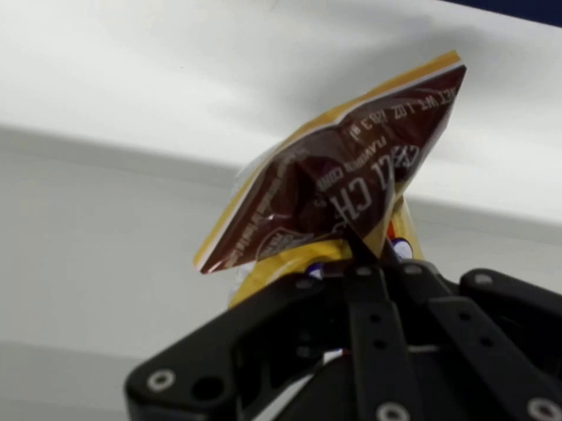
Q: distance from camera to the snack at (328, 193), in cm? Number only.
A: 13
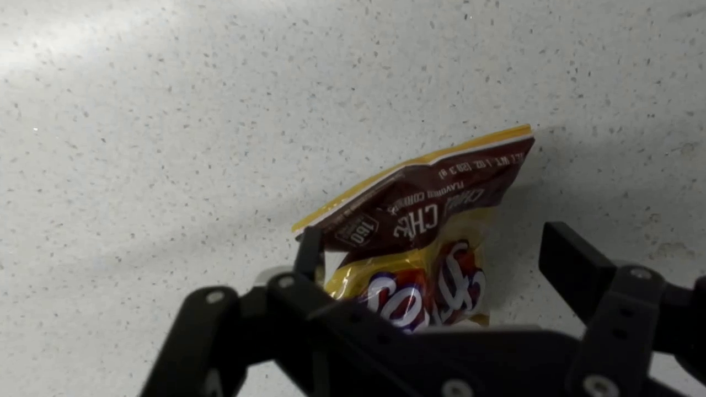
Q: distance from camera to the snack at (419, 215), in cm? Number only.
A: 18
